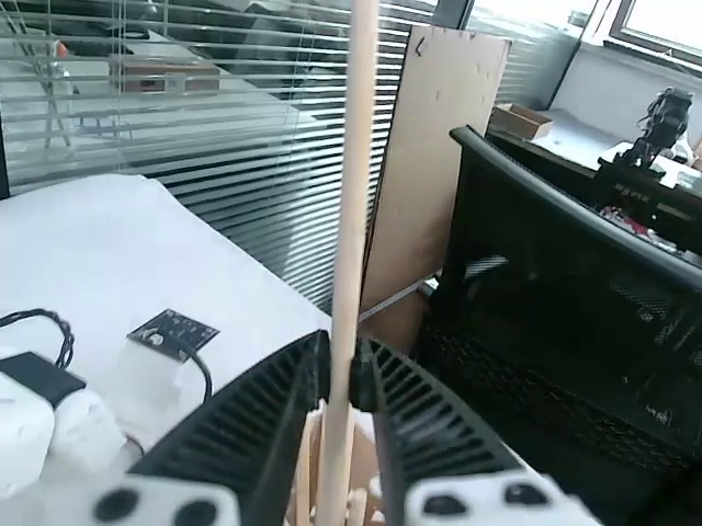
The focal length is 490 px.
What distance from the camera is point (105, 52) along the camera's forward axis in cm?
66.1

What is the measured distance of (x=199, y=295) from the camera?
53.2 cm

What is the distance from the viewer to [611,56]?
2.113m

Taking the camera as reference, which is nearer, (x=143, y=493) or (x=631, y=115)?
(x=143, y=493)

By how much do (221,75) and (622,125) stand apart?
1.920 meters

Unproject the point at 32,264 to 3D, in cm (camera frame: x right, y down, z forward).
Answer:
(-33.3, 0.1, 50.3)

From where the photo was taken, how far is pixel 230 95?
0.836 m

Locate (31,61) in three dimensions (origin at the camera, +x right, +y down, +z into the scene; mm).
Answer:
(-402, -246, 601)

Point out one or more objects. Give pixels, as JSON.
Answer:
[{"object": "single wooden chopstick", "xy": [357, 187]}]

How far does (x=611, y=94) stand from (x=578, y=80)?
15.4 centimetres

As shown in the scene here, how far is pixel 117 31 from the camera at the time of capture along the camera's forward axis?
0.660 m

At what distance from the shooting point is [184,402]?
415mm

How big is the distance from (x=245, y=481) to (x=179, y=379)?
15.09 inches

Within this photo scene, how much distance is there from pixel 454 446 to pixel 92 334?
0.445 m

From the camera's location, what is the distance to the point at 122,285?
0.513 m

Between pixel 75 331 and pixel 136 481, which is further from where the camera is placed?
pixel 75 331

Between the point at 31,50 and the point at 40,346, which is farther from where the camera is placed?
the point at 31,50

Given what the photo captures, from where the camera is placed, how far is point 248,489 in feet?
0.264
